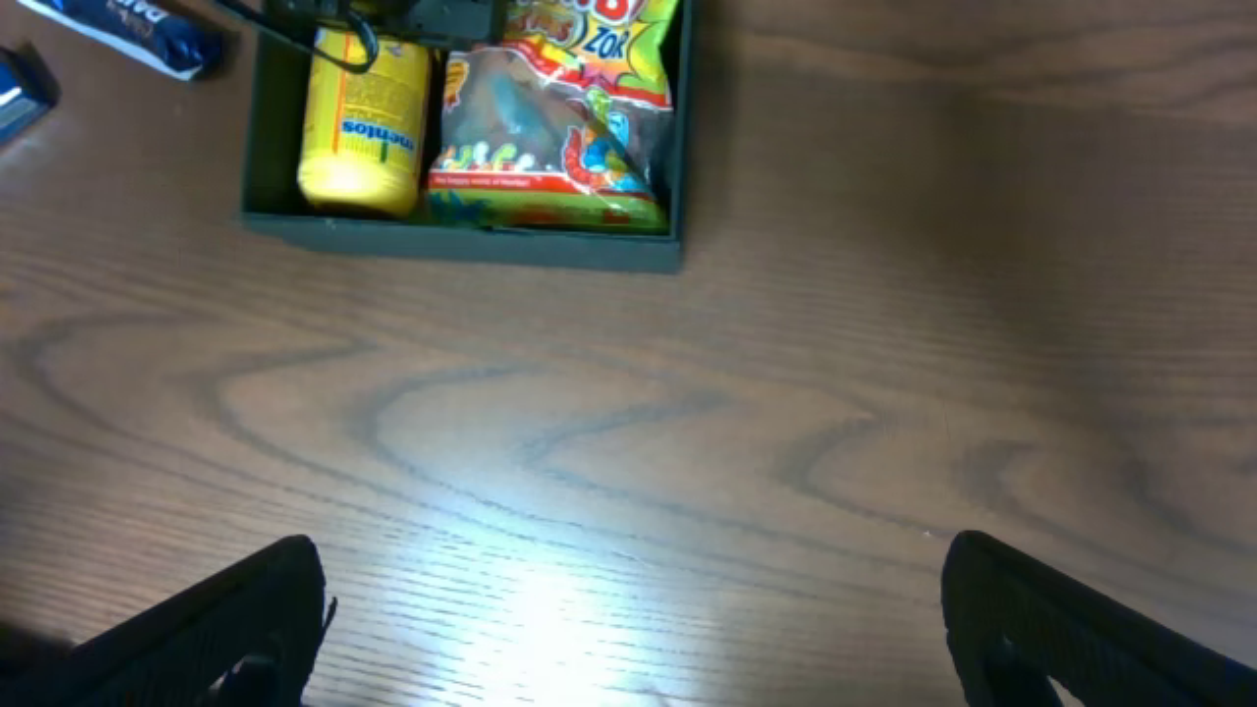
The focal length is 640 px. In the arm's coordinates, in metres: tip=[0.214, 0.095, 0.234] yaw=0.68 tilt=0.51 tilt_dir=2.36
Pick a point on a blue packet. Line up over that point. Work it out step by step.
Blue packet: at (154, 36)
Where the gripper would land: (654, 454)
Gap right in the picture ≈ -0.274 m
Gap up in the picture ≈ 0.226 m
Picture right, in the arm's axes = (cos(yaw), sin(yaw)) = (cos(0.68), sin(0.68)) = (0.778, 0.629)
Picture up, in the arm's axes = (-sin(yaw), cos(yaw)) = (-0.629, 0.778)
Move = gap right × picture right + gap up × picture up = -0.274 × (0.778, 0.629) + 0.226 × (-0.629, 0.778) = (-0.355, 0.003) m
New position = tip + move = (0.214, 0.095) + (-0.355, 0.003) = (-0.141, 0.098) m
Length of the move = √((-0.355)² + 0.003²) = 0.355 m
Lined up to begin with (within 0.02 m)? 0.355 ≥ 0.02, so no
